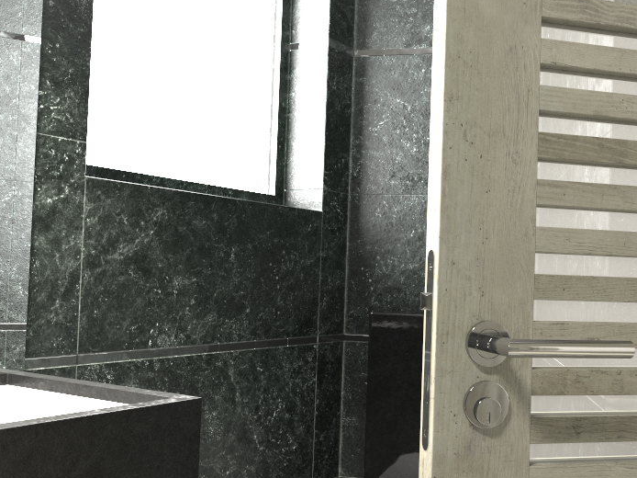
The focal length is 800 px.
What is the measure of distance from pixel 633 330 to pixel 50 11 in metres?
1.64

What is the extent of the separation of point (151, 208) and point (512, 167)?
4.82 ft

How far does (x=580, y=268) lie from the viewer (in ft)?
3.67

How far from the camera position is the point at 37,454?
134 cm

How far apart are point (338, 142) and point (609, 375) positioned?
83.2 inches

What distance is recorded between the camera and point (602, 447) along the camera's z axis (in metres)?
1.11

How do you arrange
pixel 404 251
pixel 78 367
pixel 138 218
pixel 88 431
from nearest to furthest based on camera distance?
pixel 88 431
pixel 78 367
pixel 138 218
pixel 404 251

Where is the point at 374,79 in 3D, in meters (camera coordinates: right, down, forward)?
(0.22, -0.63, 3.16)

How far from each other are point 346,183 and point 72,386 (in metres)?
1.59

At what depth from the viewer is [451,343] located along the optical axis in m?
1.06

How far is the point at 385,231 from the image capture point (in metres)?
3.12

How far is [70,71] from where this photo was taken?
6.99ft

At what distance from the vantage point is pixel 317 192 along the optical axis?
9.99ft

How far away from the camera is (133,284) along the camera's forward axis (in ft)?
7.54

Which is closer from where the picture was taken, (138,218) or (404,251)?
(138,218)

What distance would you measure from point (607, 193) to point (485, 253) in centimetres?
21

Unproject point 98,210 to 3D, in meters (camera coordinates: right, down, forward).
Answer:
(-0.58, -0.08, 2.20)

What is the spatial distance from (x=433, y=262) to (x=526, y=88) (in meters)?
0.27

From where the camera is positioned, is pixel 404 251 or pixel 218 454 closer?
pixel 218 454

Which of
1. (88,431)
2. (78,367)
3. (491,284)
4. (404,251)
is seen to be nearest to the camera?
(491,284)

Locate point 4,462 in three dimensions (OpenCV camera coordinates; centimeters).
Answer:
(-48, 35, 129)

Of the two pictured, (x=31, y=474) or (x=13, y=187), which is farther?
(x=13, y=187)

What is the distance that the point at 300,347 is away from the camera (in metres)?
2.92
